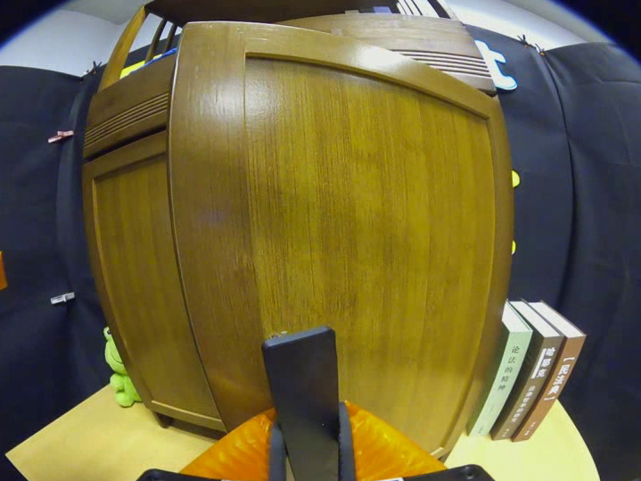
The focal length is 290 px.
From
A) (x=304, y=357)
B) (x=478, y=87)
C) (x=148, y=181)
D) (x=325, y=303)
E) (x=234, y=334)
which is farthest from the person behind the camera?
(x=148, y=181)

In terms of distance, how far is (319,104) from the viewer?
0.146 m

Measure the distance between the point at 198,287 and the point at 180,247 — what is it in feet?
0.074

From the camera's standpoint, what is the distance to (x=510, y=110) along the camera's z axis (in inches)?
29.74

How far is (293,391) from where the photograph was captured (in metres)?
0.101

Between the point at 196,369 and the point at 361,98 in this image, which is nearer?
the point at 361,98

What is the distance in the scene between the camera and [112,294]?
1.104 ft

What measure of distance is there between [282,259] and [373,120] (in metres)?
0.111

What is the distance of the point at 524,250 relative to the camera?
2.723 feet

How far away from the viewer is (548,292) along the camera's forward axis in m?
0.830

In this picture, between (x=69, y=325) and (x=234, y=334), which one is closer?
(x=234, y=334)

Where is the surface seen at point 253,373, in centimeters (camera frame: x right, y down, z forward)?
(-3.5, 7.9, 13.2)

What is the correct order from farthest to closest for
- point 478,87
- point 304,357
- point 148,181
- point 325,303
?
point 148,181 > point 478,87 > point 325,303 > point 304,357

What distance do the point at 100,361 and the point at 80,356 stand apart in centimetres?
10.1

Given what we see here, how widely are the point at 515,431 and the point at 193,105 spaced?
714 millimetres

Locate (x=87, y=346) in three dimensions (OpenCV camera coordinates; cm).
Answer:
(-91.3, 42.9, 76.7)

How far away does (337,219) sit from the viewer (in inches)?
6.22

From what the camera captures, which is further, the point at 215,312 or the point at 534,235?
the point at 534,235

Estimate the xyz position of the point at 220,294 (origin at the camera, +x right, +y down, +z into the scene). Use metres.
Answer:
(-0.047, 0.028, 0.125)

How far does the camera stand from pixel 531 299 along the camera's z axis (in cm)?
84.9

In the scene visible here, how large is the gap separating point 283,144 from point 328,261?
7.5 centimetres

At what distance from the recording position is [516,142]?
2.537 ft

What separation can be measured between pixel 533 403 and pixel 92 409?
1041mm
